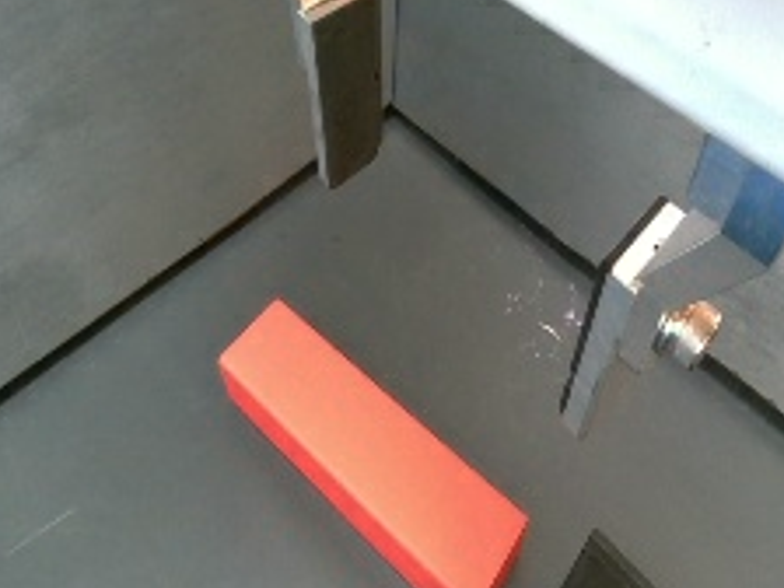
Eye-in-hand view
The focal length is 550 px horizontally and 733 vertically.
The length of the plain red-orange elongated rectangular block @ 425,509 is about 15.1 centimeters.
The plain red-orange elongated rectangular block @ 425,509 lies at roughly 22.7 centimeters from the camera.
